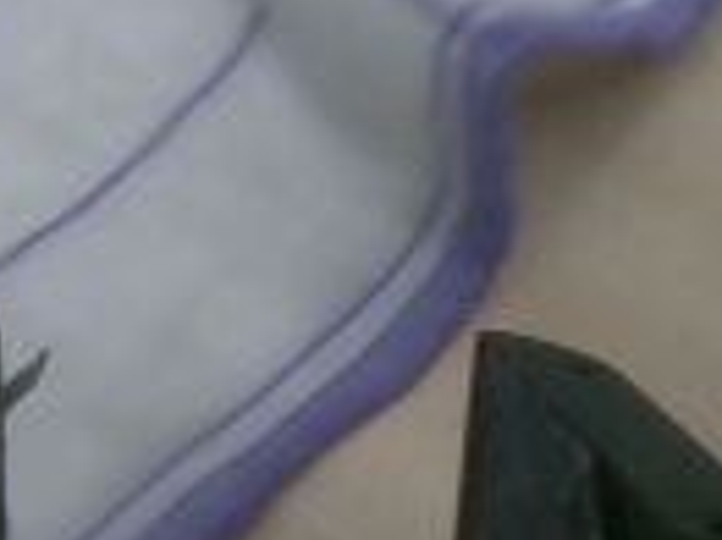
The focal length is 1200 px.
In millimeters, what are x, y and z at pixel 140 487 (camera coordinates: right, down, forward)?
(-26, 26, 140)

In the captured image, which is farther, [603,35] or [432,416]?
[603,35]

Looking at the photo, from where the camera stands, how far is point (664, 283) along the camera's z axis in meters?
0.16

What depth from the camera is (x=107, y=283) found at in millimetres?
151

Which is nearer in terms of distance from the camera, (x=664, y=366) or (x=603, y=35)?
(x=664, y=366)

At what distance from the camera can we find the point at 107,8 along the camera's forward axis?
16.9 centimetres

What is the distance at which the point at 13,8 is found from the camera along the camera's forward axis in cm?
16.8

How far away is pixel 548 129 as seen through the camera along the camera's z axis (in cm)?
16.7

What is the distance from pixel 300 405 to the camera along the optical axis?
14.6 cm

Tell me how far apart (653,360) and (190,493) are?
5.8 centimetres

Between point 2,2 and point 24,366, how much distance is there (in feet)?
0.19

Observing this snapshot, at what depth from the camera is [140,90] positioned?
16.4 centimetres

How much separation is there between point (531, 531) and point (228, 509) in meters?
0.06

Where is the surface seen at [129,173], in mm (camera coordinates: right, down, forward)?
(-31, -13, 158)

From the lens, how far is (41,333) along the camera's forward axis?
0.481ft

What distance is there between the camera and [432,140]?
0.538 ft

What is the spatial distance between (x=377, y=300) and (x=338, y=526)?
0.097 feet

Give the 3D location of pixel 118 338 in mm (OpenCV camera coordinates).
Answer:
(-31, 9, 148)

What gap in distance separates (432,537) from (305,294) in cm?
3.4

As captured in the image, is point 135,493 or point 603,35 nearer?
point 135,493

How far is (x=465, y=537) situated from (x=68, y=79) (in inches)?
3.54
